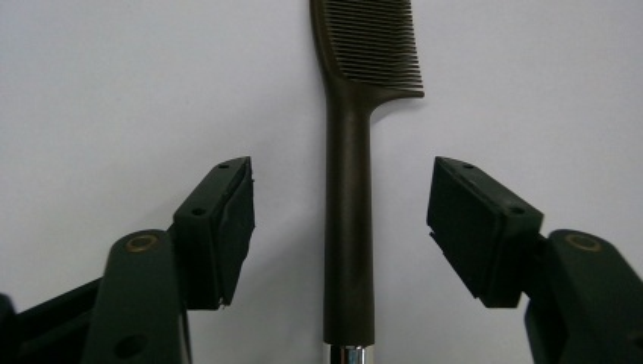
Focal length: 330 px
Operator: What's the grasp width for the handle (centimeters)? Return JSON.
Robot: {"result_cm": 1.7}
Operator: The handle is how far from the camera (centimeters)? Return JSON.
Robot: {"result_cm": 11.6}
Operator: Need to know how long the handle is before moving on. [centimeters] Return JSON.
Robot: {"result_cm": 9.8}
